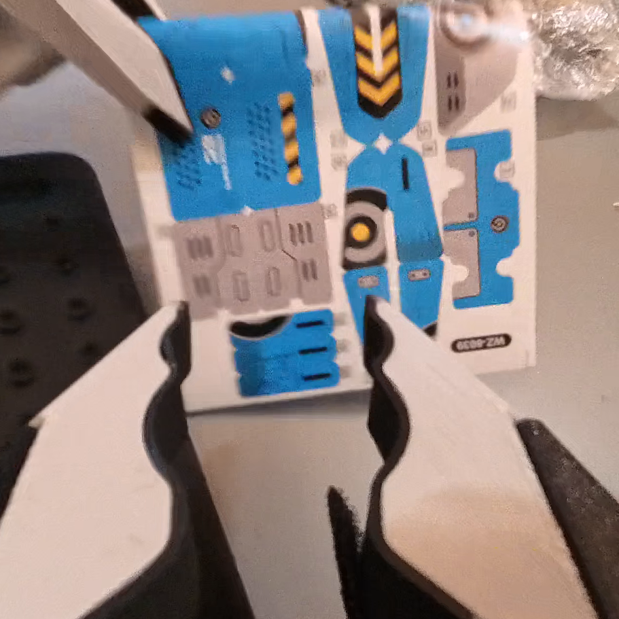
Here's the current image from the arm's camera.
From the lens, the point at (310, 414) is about 21.2 cm away.
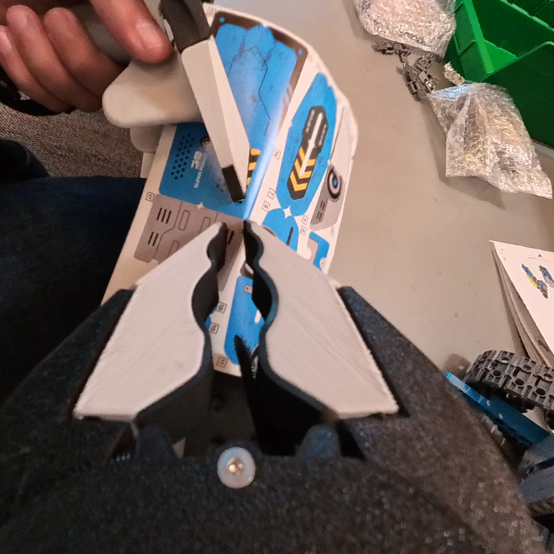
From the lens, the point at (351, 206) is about 31.4 cm away.
